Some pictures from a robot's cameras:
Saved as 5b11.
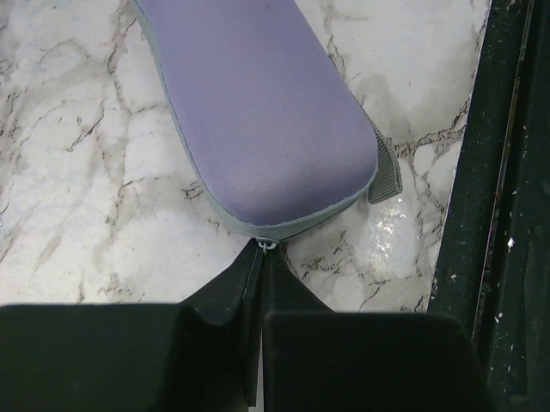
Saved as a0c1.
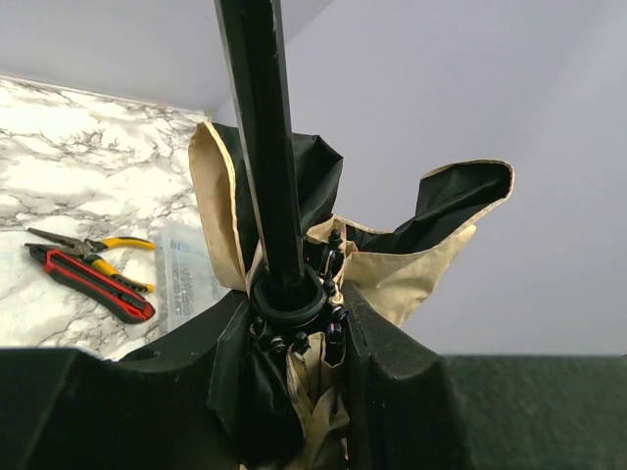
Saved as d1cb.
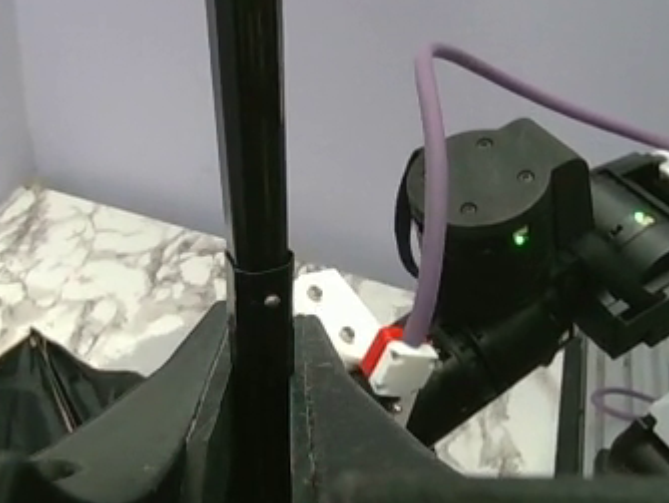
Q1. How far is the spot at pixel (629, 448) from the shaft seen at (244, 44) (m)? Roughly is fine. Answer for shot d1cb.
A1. Roughly 0.62 meters.

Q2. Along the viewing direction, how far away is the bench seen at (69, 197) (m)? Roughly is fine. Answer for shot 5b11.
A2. Roughly 0.17 meters.

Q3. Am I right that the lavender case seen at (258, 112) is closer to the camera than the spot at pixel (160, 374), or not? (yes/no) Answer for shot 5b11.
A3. No.

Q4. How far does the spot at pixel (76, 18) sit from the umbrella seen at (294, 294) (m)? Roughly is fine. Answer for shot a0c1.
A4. Roughly 0.61 meters.

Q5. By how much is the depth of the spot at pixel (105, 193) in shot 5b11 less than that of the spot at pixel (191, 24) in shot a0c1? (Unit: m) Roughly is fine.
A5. 0.46 meters.

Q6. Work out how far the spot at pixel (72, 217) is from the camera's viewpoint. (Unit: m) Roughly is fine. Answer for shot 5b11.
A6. Roughly 0.17 meters.

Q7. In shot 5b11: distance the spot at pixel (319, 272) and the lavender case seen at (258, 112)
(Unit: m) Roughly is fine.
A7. Roughly 0.08 meters.

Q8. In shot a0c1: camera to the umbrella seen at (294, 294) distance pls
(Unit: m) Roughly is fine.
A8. Roughly 0.10 meters.

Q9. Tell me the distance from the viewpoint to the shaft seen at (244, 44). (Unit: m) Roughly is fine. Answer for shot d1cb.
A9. Roughly 0.09 meters.

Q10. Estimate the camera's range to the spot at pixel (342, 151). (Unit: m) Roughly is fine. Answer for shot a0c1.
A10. Roughly 0.81 meters.

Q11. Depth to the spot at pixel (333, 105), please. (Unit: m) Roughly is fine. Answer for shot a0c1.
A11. Roughly 0.80 meters.

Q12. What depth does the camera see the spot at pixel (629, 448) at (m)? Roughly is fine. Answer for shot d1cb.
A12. Roughly 0.63 meters.

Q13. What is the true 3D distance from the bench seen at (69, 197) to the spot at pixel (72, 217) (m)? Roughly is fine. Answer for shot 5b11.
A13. Roughly 0.01 meters.

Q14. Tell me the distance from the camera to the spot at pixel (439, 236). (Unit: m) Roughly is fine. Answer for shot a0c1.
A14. Roughly 0.14 meters.

